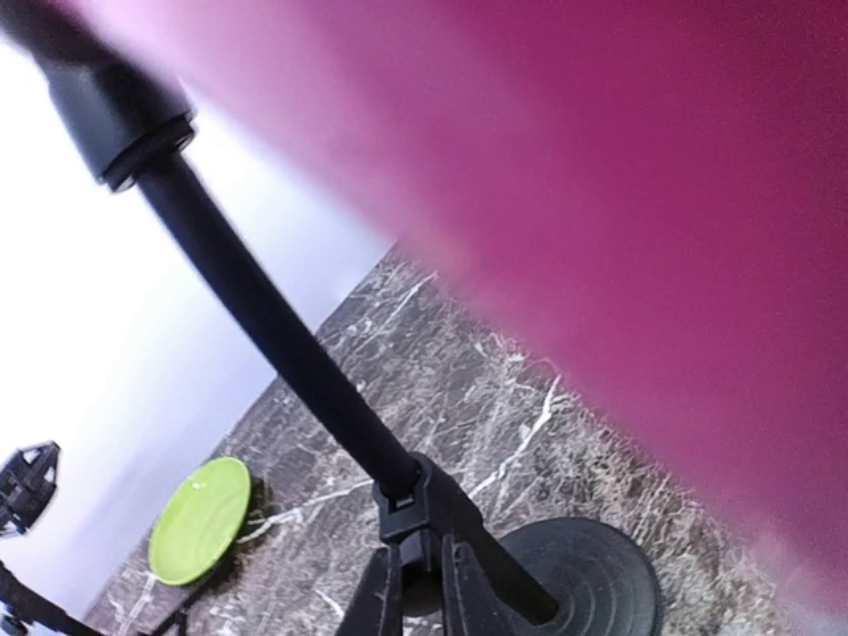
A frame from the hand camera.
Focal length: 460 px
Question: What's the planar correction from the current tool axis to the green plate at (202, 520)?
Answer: left 0.217 m, then down 0.259 m

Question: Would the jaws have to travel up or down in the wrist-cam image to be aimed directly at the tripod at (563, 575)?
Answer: down

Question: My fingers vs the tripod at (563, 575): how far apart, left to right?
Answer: right 0.071 m

